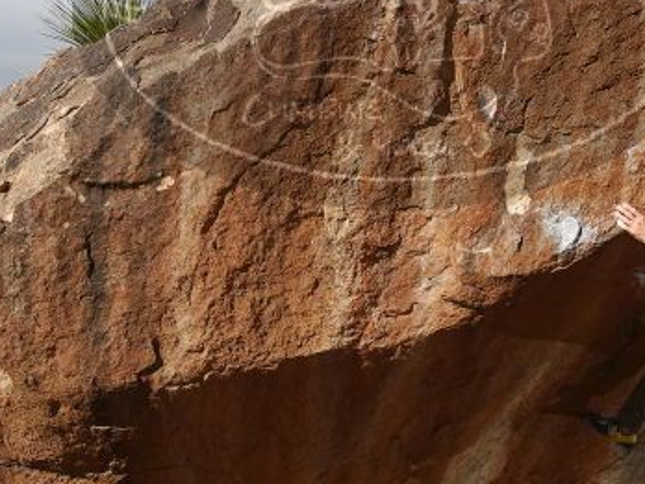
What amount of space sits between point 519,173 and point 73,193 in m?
1.16

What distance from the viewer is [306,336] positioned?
3506 millimetres

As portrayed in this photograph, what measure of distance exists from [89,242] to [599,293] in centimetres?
139

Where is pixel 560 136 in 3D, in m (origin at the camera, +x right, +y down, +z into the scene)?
(0.62, -0.28, 3.44)

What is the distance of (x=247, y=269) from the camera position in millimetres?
3469

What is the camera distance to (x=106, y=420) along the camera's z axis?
357cm

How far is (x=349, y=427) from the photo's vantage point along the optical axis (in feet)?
12.4

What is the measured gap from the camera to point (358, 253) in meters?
3.49

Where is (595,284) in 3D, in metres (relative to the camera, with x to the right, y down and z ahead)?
(0.75, 0.12, 3.62)

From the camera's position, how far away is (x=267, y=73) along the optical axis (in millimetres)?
3429

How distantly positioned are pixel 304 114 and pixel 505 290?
27.5 inches

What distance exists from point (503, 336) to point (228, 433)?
0.80 meters

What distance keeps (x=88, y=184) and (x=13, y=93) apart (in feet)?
3.47

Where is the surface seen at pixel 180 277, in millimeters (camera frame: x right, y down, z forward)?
(-363, 90, 3453)

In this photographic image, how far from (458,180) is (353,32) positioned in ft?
1.55

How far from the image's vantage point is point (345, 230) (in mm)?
3473

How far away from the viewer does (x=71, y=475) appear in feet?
12.2

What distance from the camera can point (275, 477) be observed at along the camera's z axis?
3.84m
